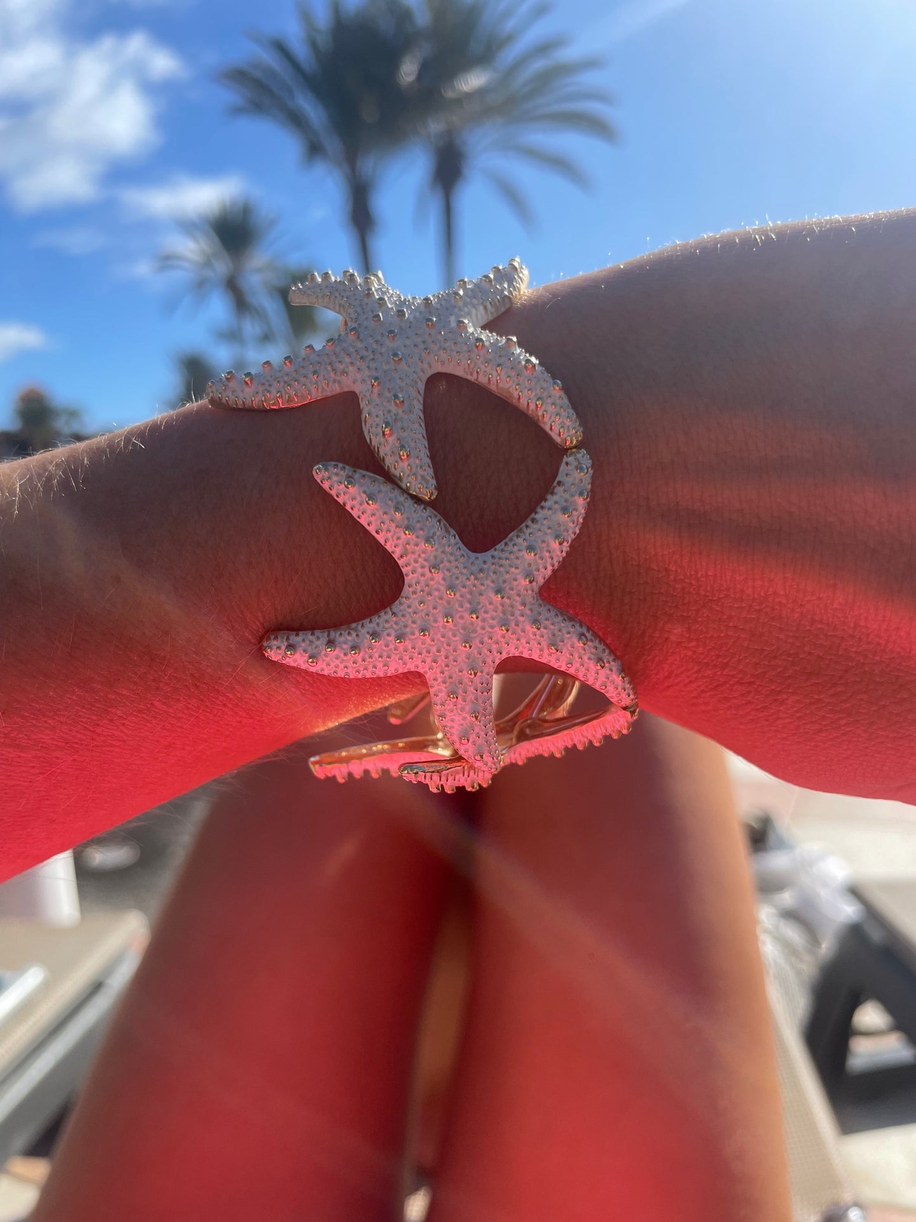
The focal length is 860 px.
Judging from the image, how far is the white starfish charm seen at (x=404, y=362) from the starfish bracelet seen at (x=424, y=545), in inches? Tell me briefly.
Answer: Estimated: 1.1 inches.
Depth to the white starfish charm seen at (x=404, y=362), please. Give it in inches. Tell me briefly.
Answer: 4.9 inches.
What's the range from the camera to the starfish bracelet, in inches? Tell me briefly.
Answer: Maybe 4.8 inches.
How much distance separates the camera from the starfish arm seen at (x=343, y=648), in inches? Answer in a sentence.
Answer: It's roughly 5.0 inches from the lens.
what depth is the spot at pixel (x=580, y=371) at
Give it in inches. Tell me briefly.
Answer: 5.1 inches or so.
